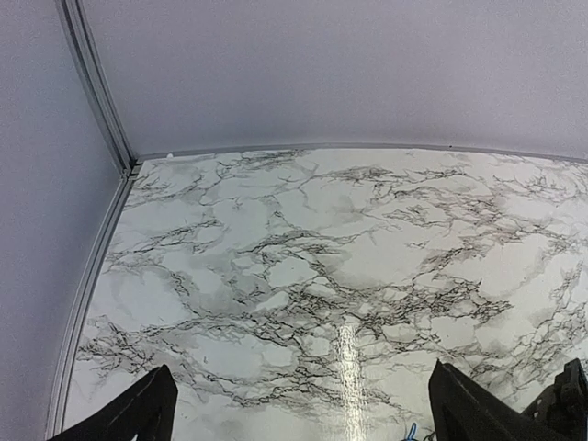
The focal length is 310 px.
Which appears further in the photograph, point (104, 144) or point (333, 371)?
point (104, 144)

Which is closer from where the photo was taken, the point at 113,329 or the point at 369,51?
the point at 113,329

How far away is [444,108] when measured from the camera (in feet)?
1.63

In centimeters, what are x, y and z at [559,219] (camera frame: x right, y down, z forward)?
(46.3, -1.4, 42.1)

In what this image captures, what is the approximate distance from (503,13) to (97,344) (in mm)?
754

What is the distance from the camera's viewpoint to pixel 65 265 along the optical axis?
365 millimetres

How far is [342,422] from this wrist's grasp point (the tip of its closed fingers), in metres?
0.22

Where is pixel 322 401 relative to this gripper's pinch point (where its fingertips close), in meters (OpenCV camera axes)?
(0.022, 0.119, 0.179)

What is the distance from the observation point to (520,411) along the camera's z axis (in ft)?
0.79

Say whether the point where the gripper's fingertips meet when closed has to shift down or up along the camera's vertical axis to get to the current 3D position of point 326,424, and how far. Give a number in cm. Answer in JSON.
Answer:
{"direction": "down", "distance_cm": 13.7}

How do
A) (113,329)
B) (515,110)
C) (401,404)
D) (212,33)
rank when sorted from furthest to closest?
(515,110), (212,33), (113,329), (401,404)

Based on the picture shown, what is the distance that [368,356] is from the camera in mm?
301

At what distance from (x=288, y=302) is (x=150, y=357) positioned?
17.2 cm

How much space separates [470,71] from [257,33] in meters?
0.36

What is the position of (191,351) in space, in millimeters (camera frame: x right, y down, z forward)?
(-117, 135, 305)

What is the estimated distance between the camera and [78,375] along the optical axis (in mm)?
273

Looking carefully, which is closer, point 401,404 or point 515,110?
point 401,404

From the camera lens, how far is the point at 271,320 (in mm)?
330

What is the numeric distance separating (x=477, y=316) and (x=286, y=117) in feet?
1.39

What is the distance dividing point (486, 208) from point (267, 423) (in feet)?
1.43

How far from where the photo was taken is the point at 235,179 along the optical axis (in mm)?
476

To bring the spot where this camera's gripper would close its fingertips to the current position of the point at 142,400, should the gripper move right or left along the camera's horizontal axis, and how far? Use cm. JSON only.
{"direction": "left", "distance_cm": 4.6}

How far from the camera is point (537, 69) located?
0.41m

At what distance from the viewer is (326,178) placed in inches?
18.67

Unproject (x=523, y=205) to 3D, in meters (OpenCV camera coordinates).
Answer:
(0.388, -0.038, 0.442)

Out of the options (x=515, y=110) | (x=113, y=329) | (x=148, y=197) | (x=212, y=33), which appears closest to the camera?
(x=113, y=329)

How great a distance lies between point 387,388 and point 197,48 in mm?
516
